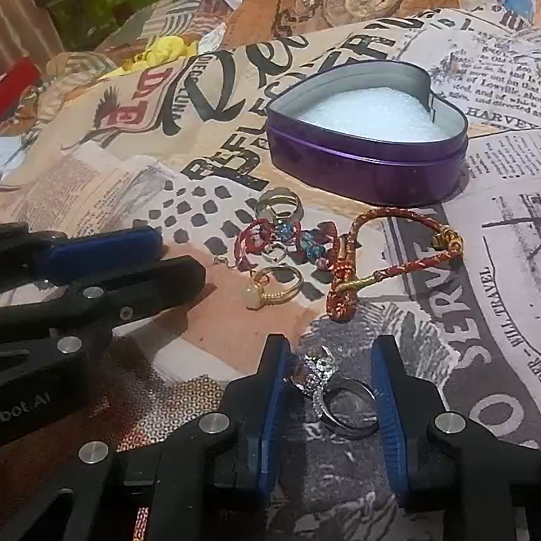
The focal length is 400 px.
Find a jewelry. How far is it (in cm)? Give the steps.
Pixel: (253, 293)
Edges: (242, 293), (302, 278)
Span in the image = √((302 - 242)² + (293 - 278)²) = 62 px
Actual span ≈ 2.4 cm
Distance from the camera = focal length · actual span / span in the image = 400 · 2.4 / 62 = 15.5 cm
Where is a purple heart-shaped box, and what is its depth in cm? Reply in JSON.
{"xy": [378, 172], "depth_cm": 17.3}
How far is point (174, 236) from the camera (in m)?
0.179
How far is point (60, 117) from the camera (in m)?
0.349
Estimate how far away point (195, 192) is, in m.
0.203
